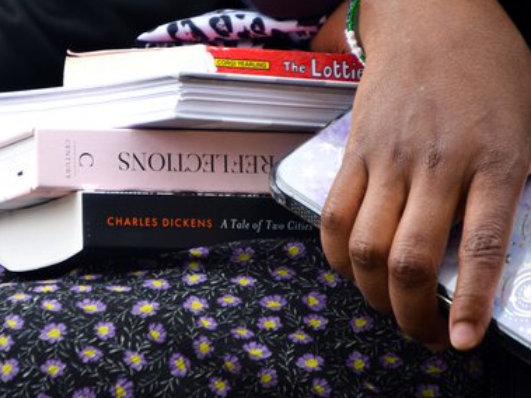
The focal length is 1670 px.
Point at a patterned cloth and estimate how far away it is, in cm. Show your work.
Pixel: (233, 31)
Endpoints: (138, 37), (317, 30)
Span in the image = √((317 − 138)² + (37 − 30)²) = 179 px
True span ≈ 9.1 cm
Distance from the camera = focal length × true span ÷ span in the image = 1670 × 9.1 ÷ 179 = 84.9 cm
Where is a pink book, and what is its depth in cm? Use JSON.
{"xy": [111, 166], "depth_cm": 77.3}
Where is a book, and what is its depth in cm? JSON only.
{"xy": [161, 104], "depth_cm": 76.4}
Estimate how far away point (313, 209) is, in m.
0.717
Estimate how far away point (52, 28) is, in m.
0.976
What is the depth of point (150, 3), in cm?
96.2
